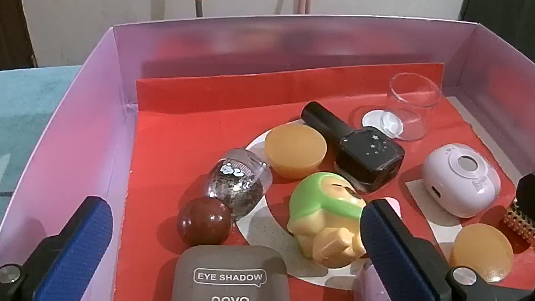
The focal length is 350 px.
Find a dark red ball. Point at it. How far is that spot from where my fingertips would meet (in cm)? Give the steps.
Where the fingertips would meet: pixel (233, 198), depth ≈ 13.1 cm
Dark red ball: pixel (204, 220), depth ≈ 15.7 cm
Ahead = object depth - fingertip depth = 15.7 - 13.1 = 2.6 cm
Right of the fingertips ≈ -1.4 cm
Down from the fingertips ≈ 1.8 cm
Distance = √(ahead² + right² + down²) = √(2.6² + (-1.4)² + 1.8²) = 3.5 cm
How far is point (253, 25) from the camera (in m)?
0.241
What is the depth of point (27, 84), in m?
0.302
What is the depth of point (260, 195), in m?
0.178
